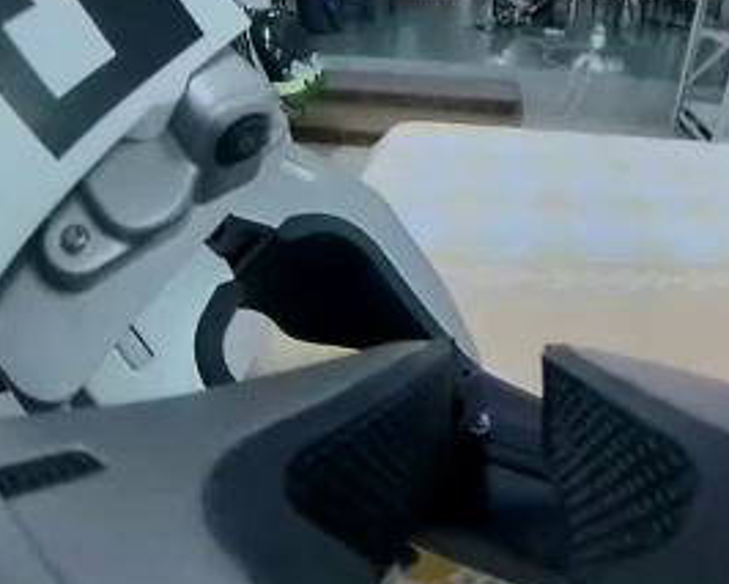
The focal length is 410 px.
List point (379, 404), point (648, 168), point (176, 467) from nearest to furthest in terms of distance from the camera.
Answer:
1. point (176, 467)
2. point (379, 404)
3. point (648, 168)

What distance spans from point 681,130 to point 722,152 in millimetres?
1980

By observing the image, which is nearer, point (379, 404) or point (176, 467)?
point (176, 467)

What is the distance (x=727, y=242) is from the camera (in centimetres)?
24.6

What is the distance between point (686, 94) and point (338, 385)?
2.624 metres

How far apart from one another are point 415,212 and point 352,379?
0.260 metres

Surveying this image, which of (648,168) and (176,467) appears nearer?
(176,467)

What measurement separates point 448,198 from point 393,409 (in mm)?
279

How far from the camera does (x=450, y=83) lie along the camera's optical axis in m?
2.047

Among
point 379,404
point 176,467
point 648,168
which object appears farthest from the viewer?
point 648,168

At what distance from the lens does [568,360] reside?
0.096 metres

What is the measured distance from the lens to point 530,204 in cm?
32.3

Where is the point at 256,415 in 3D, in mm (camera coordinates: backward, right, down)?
(-76, -18, 21)

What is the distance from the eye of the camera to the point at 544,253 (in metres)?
0.281

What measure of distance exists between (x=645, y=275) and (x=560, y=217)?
8.6 centimetres

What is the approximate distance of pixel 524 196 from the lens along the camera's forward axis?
332mm

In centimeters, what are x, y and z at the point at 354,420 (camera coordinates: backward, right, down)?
(-8.1, -0.2, 2.3)

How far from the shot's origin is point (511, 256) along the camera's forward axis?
28.6 cm

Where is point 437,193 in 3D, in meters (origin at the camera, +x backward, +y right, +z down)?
(-0.354, 0.061, -0.084)

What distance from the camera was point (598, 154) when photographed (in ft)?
1.197

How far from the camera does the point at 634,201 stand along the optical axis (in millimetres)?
302
